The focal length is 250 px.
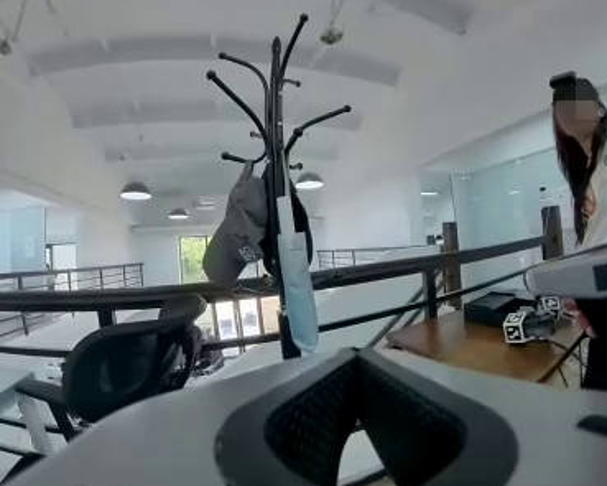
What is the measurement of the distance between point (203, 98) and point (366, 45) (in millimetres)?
2676

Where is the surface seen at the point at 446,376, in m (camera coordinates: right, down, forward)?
(0.046, 0.047, 0.070)

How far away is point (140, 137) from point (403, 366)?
557.9cm

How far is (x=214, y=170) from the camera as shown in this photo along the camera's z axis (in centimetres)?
550.1

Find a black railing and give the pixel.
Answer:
[372, 277]

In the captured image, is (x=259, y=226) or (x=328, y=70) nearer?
(x=259, y=226)

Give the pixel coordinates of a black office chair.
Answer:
(125,368)

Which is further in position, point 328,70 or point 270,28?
point 328,70

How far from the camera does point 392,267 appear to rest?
1.083m

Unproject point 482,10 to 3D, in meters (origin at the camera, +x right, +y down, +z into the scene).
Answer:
(1.995, -2.790, 1.726)

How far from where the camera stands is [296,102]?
391.0cm

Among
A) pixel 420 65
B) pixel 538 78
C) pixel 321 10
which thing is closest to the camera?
pixel 538 78

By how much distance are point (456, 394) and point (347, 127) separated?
16.925ft

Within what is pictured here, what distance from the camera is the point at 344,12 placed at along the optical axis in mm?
2098

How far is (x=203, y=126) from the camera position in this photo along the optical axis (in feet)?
13.772

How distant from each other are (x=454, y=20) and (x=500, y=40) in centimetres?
62.0

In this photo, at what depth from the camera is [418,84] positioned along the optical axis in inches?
117.51

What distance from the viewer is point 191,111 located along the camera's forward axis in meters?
3.900

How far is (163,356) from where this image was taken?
14.72 inches
